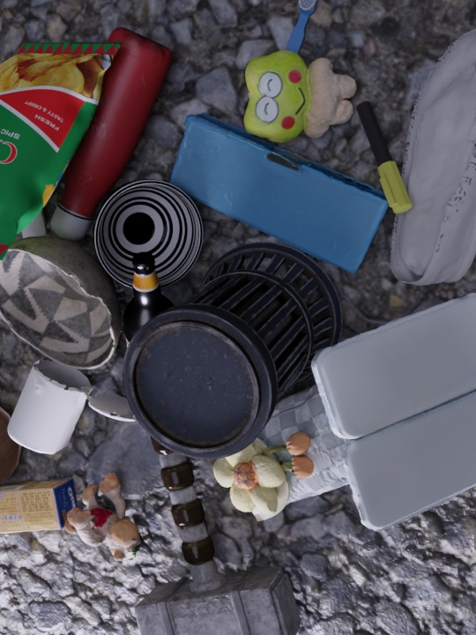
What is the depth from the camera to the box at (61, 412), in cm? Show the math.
Opposite edges: (27, 377), (134, 421)
Real size parallel to the image plane ≈ 14.0 cm
Size in the image = √((134 - 27)² + (421 - 377)²) = 116 px
Focal length ≈ 810 px
Distance from the camera = focal length · real size / size in the image = 810 · 14.0 / 116 = 97.8 cm
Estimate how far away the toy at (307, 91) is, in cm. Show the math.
Opposite edges: (246, 88), (357, 88)
Real size parallel to the image plane ≈ 11.4 cm
Size in the image = 357 - 246 = 111 px
Distance from the camera = focal length · real size / size in the image = 810 · 11.4 / 111 = 83.2 cm
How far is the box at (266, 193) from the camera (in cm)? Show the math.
Opposite edges: (179, 149), (374, 235)
Real size parallel to the image plane ≈ 22.8 cm
Size in the image = √((374 - 179)² + (235 - 149)²) = 213 px
Distance from the camera = focal length · real size / size in the image = 810 · 22.8 / 213 = 86.7 cm
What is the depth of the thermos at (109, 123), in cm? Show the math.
Opposite edges: (144, 36), (78, 240)
Real size parallel to the image plane ≈ 23.9 cm
Size in the image = √((144 - 78)² + (240 - 36)²) = 214 px
Distance from the camera = focal length · real size / size in the image = 810 · 23.9 / 214 = 90.5 cm
